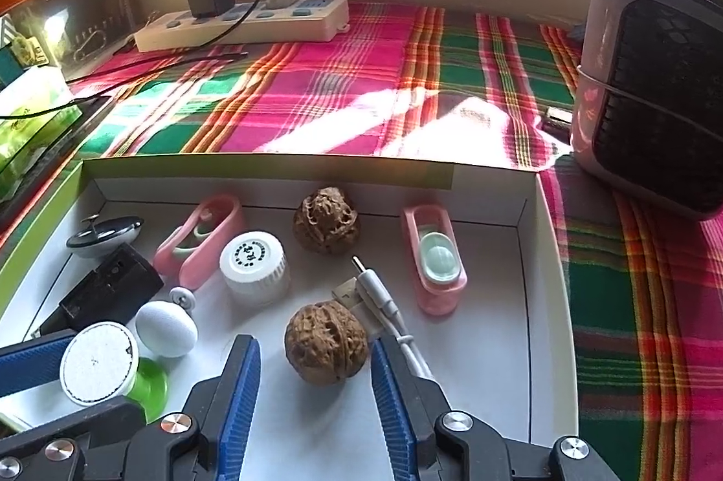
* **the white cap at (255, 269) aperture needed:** 25 millimetres.
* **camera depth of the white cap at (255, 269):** 156 millimetres.
